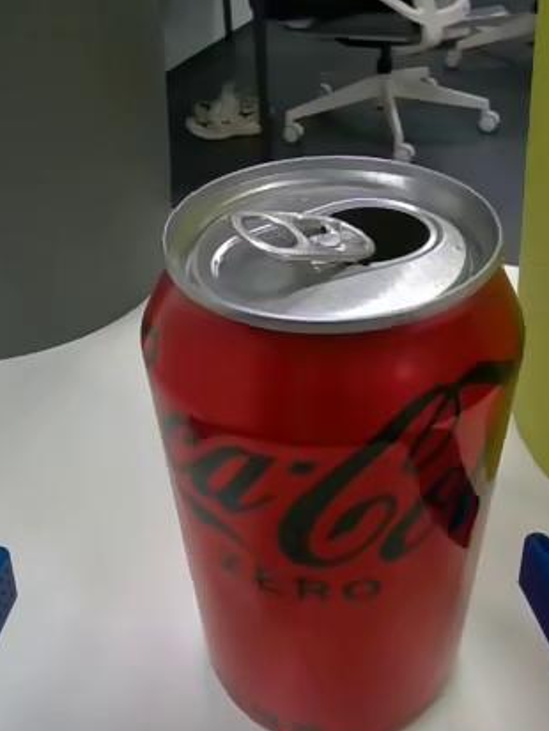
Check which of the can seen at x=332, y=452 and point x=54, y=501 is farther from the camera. point x=54, y=501
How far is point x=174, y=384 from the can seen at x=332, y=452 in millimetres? 27
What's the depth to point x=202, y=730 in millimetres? 170
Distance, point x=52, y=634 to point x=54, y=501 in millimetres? 51
